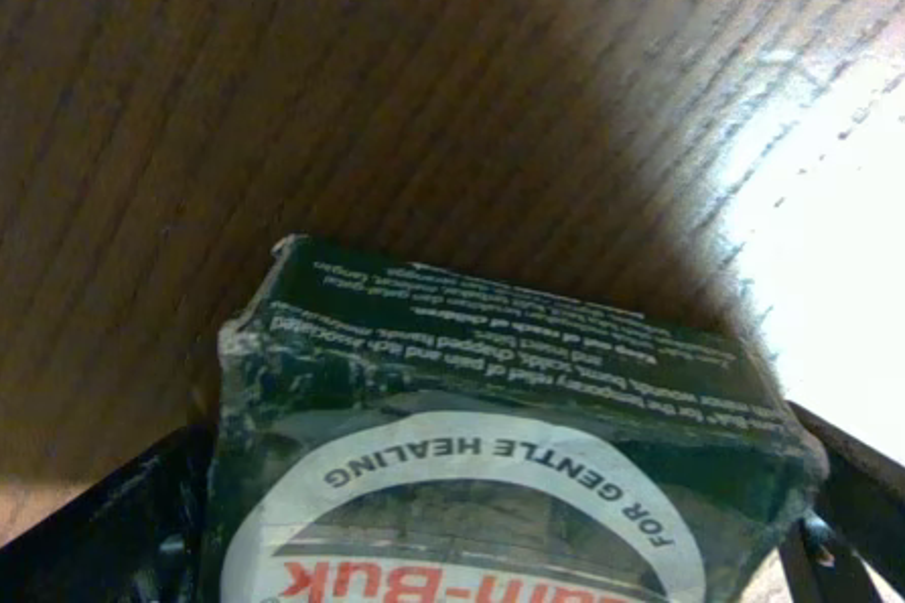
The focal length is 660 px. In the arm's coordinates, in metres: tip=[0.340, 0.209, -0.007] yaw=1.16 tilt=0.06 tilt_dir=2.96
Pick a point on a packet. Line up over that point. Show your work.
Packet: pixel (504, 443)
Where the gripper would land: (471, 476)
Offset right in the image: about 0.003 m
Offset up in the image: about 0.022 m
Image right, in the arm's axes = (cos(yaw), sin(yaw)) = (cos(1.16), sin(1.16)) = (0.399, 0.917)
Image up, in the arm's axes = (-sin(yaw), cos(yaw)) = (-0.917, 0.399)
Move = offset right * image right + offset up * image up = 0.003 * (0.399, 0.917) + 0.022 * (-0.917, 0.399) = (-0.019, 0.012) m
Goal = tip + move = (0.340, 0.209) + (-0.019, 0.012) = (0.321, 0.221) m
Length of the move = sqrt((-0.019)^2 + 0.012^2) = 0.022 m
Lined up before moving (within 0.02 m)? 0.022 >= 0.02, so no
